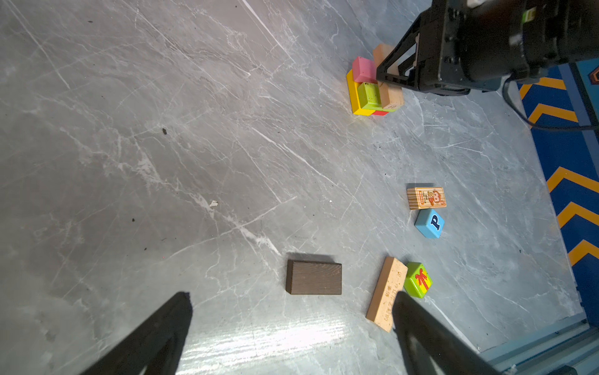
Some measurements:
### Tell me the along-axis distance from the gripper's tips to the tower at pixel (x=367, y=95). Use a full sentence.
The remaining forward travel before the fingers are even with the tower at pixel (x=367, y=95) is 0.240 meters.

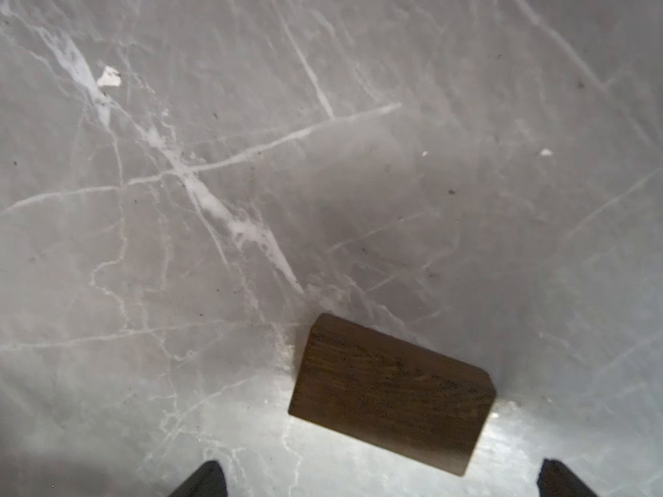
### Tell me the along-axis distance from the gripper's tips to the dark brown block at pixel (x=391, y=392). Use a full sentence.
The remaining forward travel before the fingers are even with the dark brown block at pixel (x=391, y=392) is 0.022 meters.

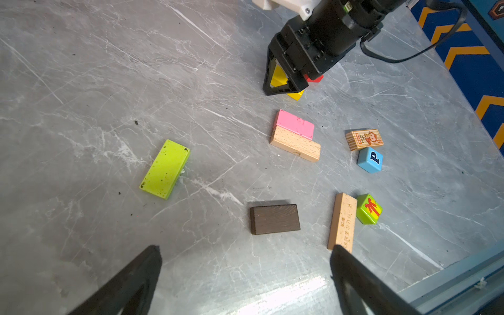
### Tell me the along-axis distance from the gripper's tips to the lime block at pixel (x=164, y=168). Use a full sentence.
The remaining forward travel before the fingers are even with the lime block at pixel (x=164, y=168) is 0.114 meters.

